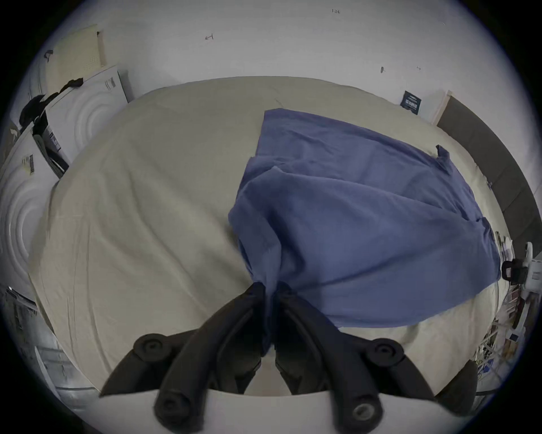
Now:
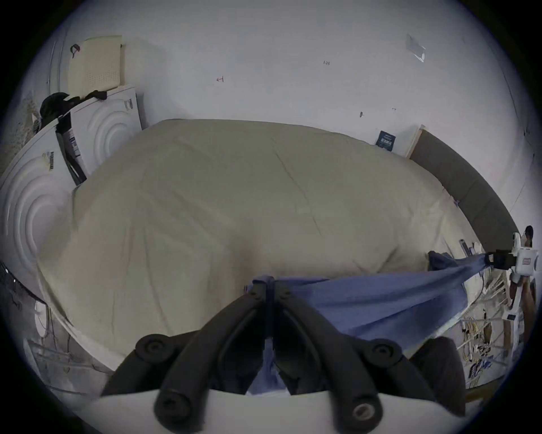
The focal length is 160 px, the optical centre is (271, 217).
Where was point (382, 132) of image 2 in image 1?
[406, 93]
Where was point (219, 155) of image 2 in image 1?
[196, 110]
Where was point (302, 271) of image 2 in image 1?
hidden
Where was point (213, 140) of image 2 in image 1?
[195, 97]
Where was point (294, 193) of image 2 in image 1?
[302, 150]
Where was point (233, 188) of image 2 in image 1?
[201, 149]
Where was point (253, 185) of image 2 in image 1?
[233, 141]
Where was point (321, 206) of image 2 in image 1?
[350, 171]
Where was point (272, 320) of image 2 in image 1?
on the gripper
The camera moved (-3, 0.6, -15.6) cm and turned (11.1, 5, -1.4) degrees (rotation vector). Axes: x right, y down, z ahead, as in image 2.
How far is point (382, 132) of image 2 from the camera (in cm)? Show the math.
In image 1: (406, 93)
Lens distortion: too large to triangulate
Depth by eye ≈ 94.6 cm
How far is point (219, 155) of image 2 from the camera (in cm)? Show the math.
In image 1: (196, 110)
Lens distortion: too large to triangulate
Depth by eye ≈ 47.8 cm
